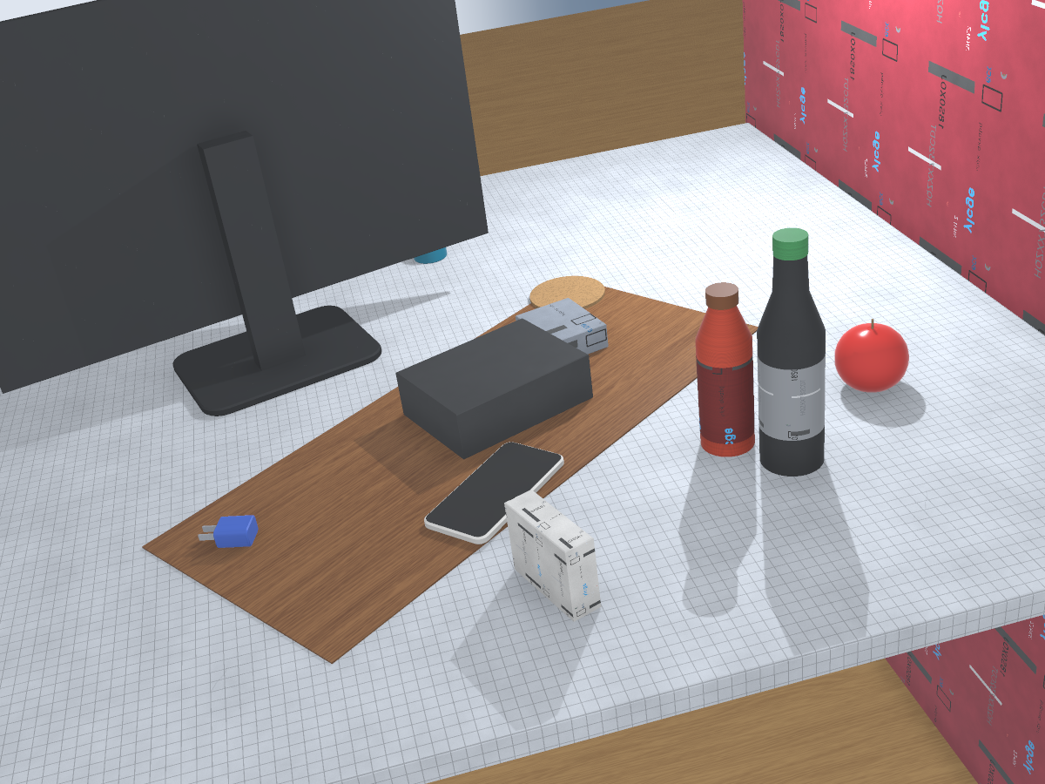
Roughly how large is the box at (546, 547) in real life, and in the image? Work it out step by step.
Real size ≈ 10.6 cm
Edges: (505, 510), (599, 594)
Size in the image = √((599 − 505)² + (594 − 510)²) = 126 px
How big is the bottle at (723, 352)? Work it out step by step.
Real size ≈ 17.2 cm
Edges: (720, 282), (729, 456)
Size in the image = √((729 − 720)² + (456 − 282)²) = 174 px
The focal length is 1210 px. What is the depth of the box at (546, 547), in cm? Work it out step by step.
Depth = focal length × real size ÷ size in the image = 1210 × 10.6 ÷ 126 = 101.8 cm
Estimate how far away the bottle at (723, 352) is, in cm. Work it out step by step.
Depth = focal length × real size ÷ size in the image = 1210 × 17.2 ÷ 174 = 119.6 cm
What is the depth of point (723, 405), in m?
1.136
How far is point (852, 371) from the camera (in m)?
1.205
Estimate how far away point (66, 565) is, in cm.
114.1
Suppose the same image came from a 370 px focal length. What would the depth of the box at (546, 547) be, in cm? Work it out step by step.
Depth = focal length × real size ÷ size in the image = 370 × 10.6 ÷ 126 = 31.1 cm
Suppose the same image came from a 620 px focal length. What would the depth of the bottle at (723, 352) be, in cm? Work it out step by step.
Depth = focal length × real size ÷ size in the image = 620 × 17.2 ÷ 174 = 61.3 cm
